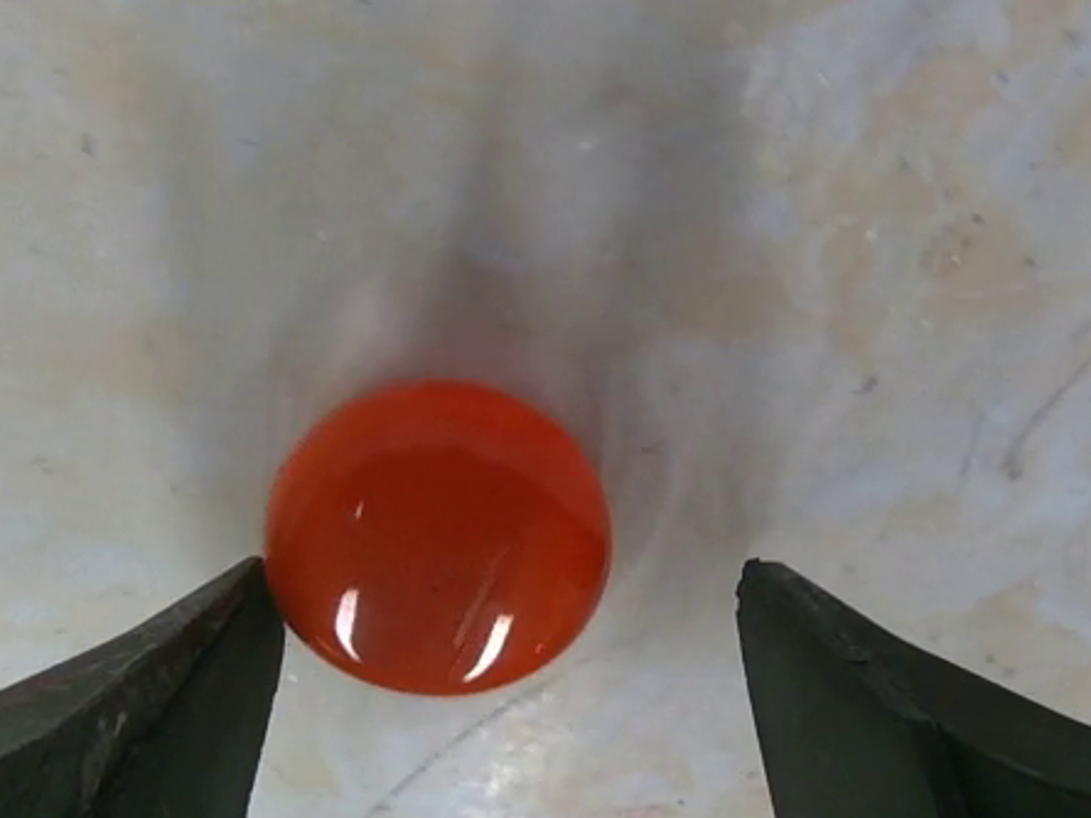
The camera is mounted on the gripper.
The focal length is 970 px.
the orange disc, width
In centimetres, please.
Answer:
4.8 centimetres
